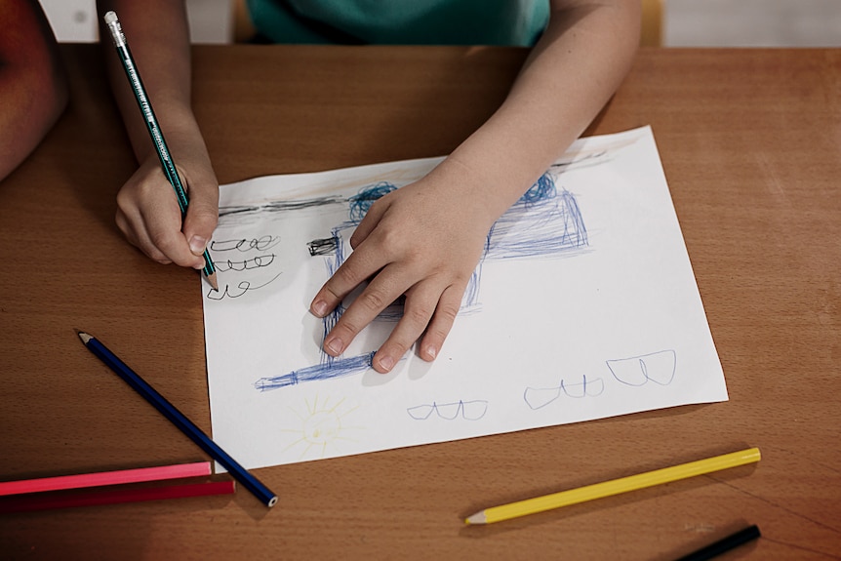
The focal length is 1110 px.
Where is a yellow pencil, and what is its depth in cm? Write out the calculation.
Location: (614, 486)
Edges: (464, 521), (757, 454)
Apparent size = √((757 − 464)² + (521 − 454)²) = 301 px
True size ≈ 16.4 cm
Distance = focal length × true size / apparent size = 1110 × 16.4 / 301 = 60.5 cm
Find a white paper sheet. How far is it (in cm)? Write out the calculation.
Location: (506, 342)
Edges: (206, 342), (694, 284)
Apparent size = √((694 − 206)² + (342 − 284)²) = 491 px
True size ≈ 29.6 cm
Distance = focal length × true size / apparent size = 1110 × 29.6 / 491 = 66.9 cm
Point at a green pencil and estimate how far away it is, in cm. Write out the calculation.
Location: (153, 129)
Edges: (108, 12), (218, 289)
Apparent size = √((218 − 108)² + (289 − 12)²) = 298 px
True size ≈ 17.1 cm
Distance = focal length × true size / apparent size = 1110 × 17.1 / 298 = 63.7 cm
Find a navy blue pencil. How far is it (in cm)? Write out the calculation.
Location: (179, 420)
Edges: (79, 334), (274, 503)
Apparent size = √((274 − 79)² + (503 − 334)²) = 258 px
True size ≈ 14.7 cm
Distance = focal length × true size / apparent size = 1110 × 14.7 / 258 = 63.2 cm
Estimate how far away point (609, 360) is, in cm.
65.1
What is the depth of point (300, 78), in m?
0.785
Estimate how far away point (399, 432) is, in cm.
62.9
